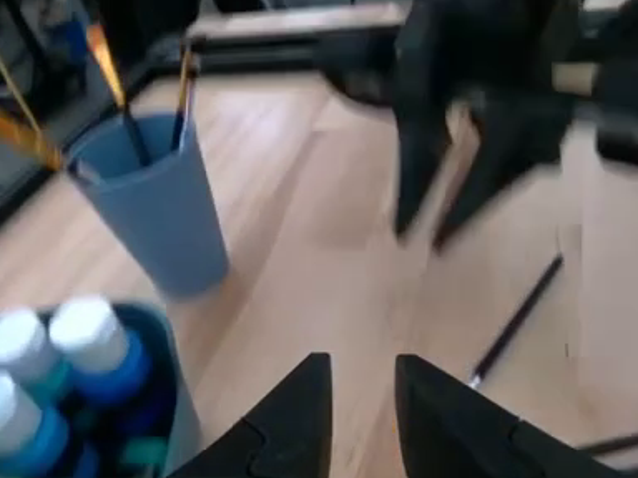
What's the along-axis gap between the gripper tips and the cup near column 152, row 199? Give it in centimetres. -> 21.2 centimetres
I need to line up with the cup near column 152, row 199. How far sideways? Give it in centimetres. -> 10.6 centimetres to the left
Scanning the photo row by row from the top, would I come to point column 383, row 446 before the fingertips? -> no
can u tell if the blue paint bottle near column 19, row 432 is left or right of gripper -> left
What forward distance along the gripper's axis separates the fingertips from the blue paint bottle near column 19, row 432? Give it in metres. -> 0.077 metres
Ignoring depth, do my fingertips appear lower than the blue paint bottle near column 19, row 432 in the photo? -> no
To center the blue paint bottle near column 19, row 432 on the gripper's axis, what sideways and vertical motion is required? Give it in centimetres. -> 12.5 centimetres to the left, 6.7 centimetres down
